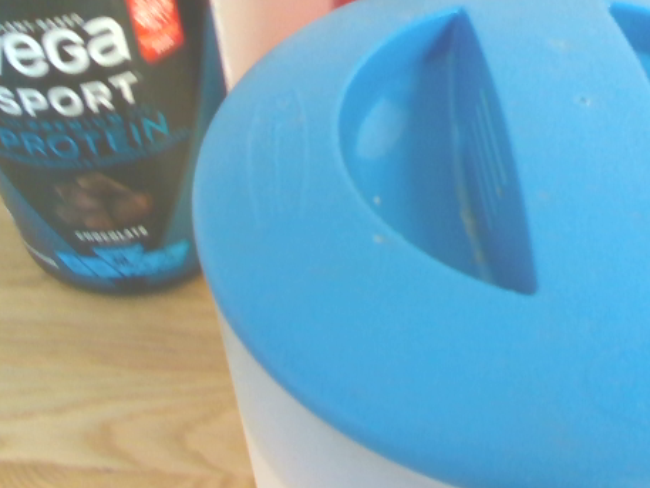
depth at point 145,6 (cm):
35.5
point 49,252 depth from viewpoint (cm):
44.2
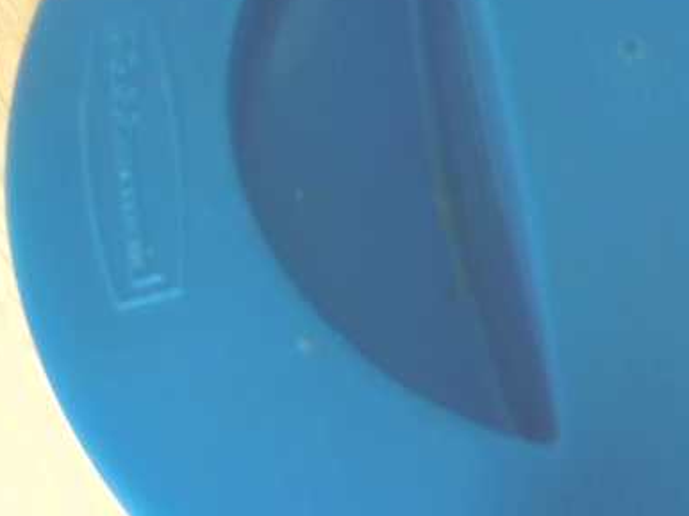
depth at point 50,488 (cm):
38.7
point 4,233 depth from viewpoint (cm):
33.9
